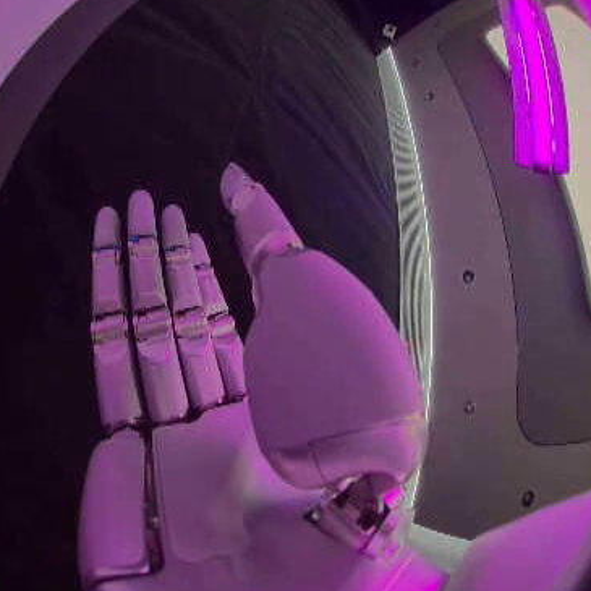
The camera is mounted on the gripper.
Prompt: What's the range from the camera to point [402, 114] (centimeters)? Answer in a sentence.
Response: From the viewpoint of this photo, point [402, 114] is 177.6 cm away.

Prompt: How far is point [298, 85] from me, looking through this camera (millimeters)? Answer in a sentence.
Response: Along the camera's viewing axis, point [298, 85] is 941 mm out.

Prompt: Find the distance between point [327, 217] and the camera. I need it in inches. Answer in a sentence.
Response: The distance from the camera to point [327, 217] is 40.7 in.

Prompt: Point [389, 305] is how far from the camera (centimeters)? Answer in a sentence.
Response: The distance between the lens and point [389, 305] is 145.1 cm.

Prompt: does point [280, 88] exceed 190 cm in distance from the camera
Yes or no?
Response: No.

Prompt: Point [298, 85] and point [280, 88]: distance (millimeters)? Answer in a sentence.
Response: The direct distance between point [298, 85] and point [280, 88] works out to 160 mm.

